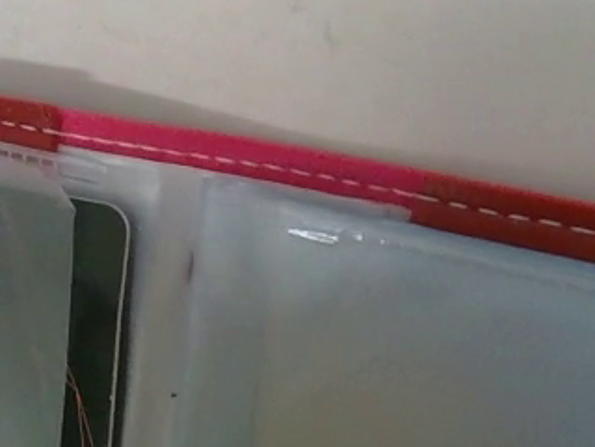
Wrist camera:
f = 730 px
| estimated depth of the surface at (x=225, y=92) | 0.087 meters |
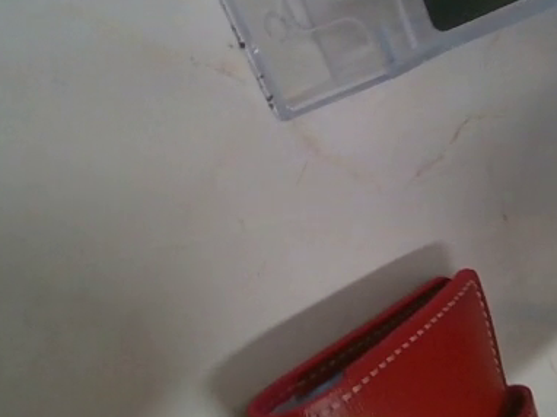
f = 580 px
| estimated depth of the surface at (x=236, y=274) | 0.123 meters |
